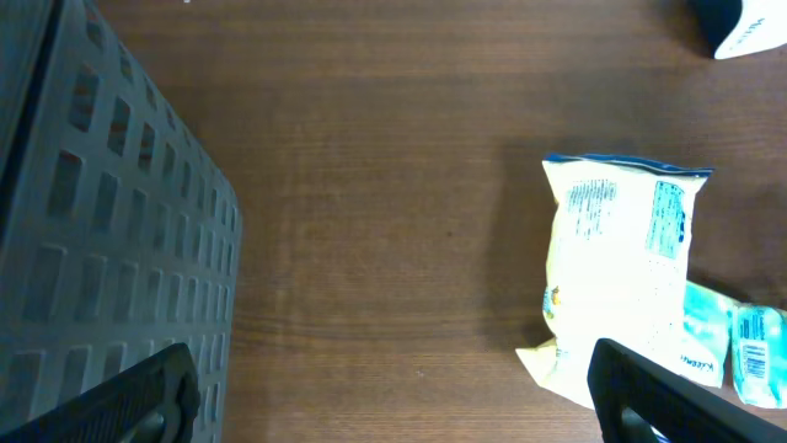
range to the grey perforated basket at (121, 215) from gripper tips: 0.157 metres
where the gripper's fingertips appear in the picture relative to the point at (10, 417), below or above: above
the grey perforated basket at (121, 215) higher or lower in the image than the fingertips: higher
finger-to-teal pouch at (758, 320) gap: 0.359 metres
